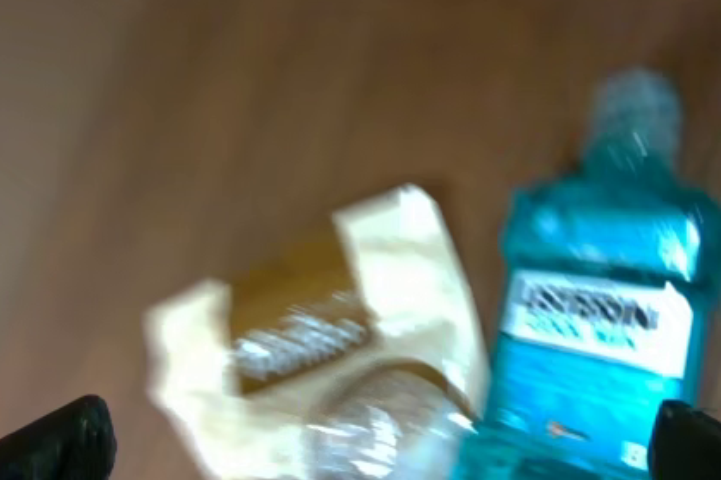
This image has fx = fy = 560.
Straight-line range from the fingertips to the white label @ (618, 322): 12.2cm.
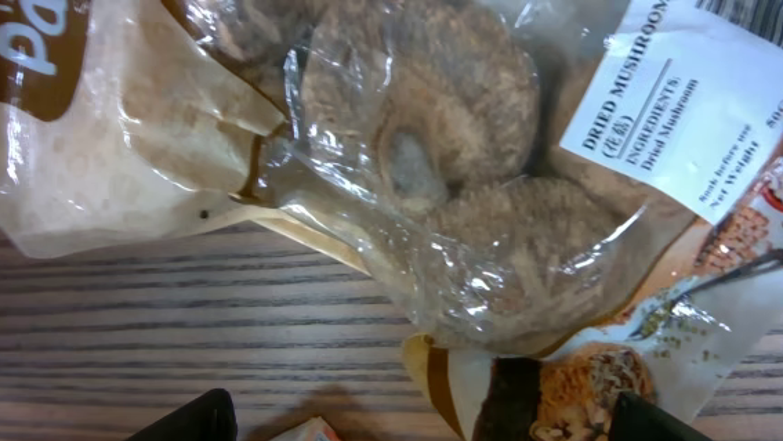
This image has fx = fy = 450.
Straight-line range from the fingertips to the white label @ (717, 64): 8.9cm.
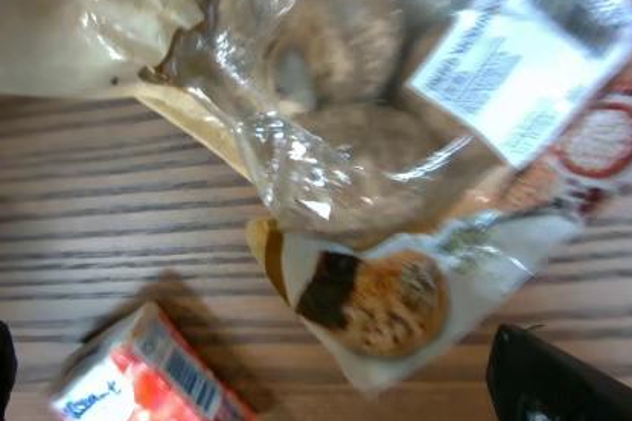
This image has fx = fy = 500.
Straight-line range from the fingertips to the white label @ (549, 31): 10.5cm.
